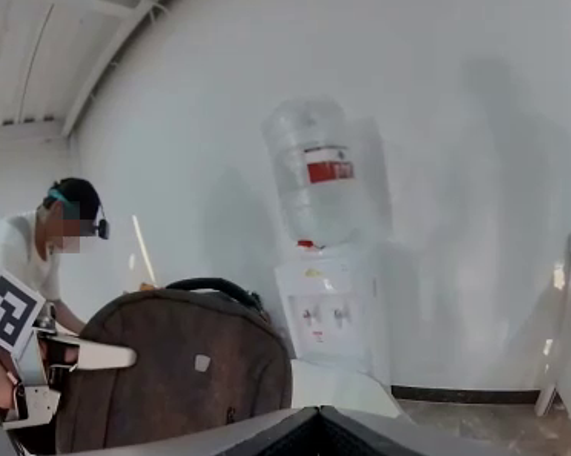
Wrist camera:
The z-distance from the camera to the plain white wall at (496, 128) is 59.7 centimetres.
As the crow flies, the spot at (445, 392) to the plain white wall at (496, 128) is 112.3 centimetres.
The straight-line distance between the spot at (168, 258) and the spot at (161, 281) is 26.3 centimetres.
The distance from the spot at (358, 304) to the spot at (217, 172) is 98.2 centimetres.
